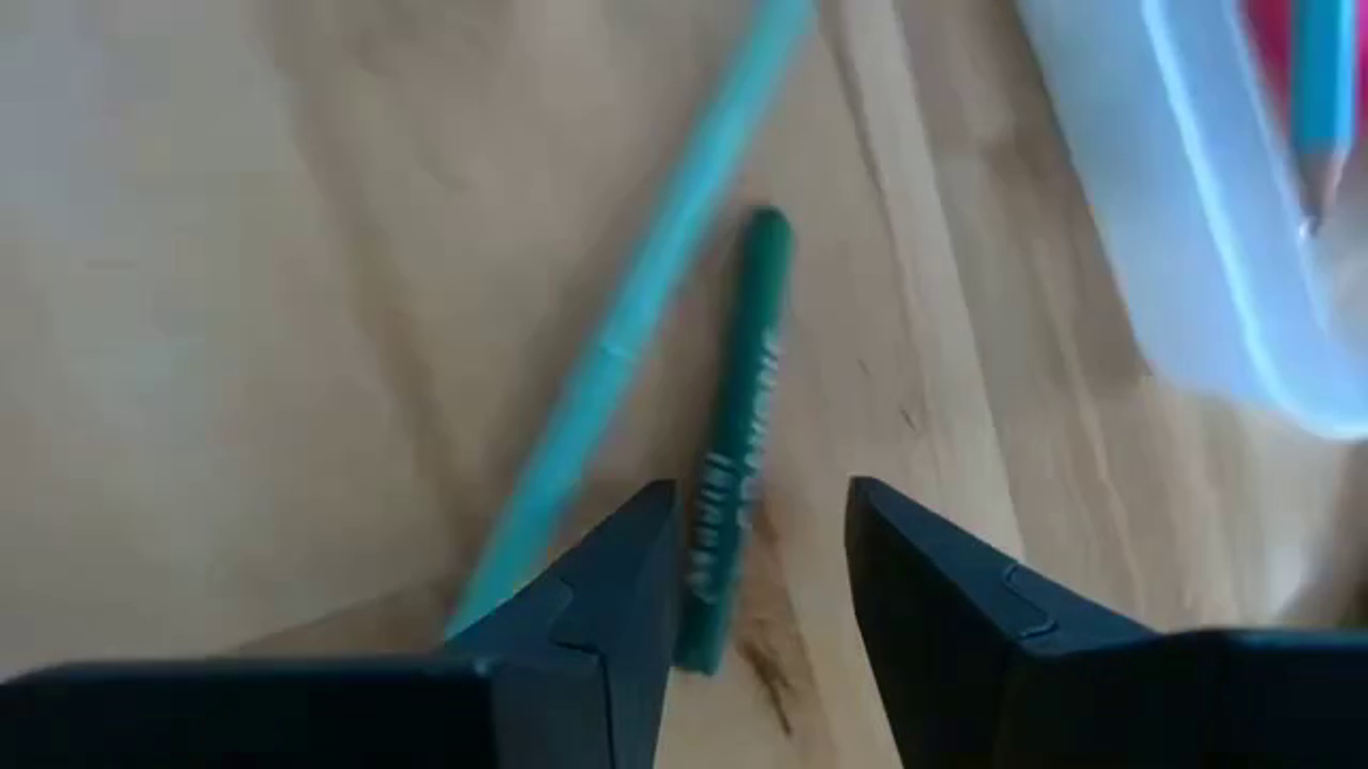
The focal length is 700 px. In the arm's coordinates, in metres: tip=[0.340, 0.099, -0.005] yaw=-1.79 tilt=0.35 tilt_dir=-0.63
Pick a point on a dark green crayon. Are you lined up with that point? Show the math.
Dark green crayon: pixel (734, 428)
Where the gripper would land: (760, 500)
Offset right in the image ≈ -0.005 m
Offset up in the image ≈ 0.011 m
Image right, in the arm's axes = (cos(yaw), sin(yaw)) = (cos(-1.79), sin(-1.79)) = (-0.217, -0.976)
Image up, in the arm's axes = (-sin(yaw), cos(yaw)) = (0.976, -0.217)
Move = offset right · image right + offset up · image up = -0.005 · (-0.217, -0.976) + 0.011 · (0.976, -0.217) = (0.012, 0.002) m
Target = tip + move = (0.340, 0.099) + (0.012, 0.002) = (0.352, 0.101) m
Distance to move = √(0.012² + 0.002²) = 0.012 m
Lined up (within 0.02 m)? 0.012 < 0.02, so yes
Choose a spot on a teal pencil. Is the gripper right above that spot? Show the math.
Teal pencil: pixel (620, 321)
Where the gripper would land: (760, 500)
Offset right in the image ≈ -0.023 m
Offset up in the image ≈ 0.029 m
Image right, in the arm's axes = (cos(yaw), sin(yaw)) = (cos(-1.79), sin(-1.79)) = (-0.217, -0.976)
Image up, in the arm's axes = (-sin(yaw), cos(yaw)) = (0.976, -0.217)
Move = offset right · image right + offset up · image up = -0.023 · (-0.217, -0.976) + 0.029 · (0.976, -0.217) = (0.033, 0.016) m
Target = tip + move = (0.340, 0.099) + (0.033, 0.016) = (0.373, 0.115) m
Distance to move = √(0.033² + 0.016²) = 0.037 m
Lined up (within 0.02 m)? 0.037 ≥ 0.02, so no
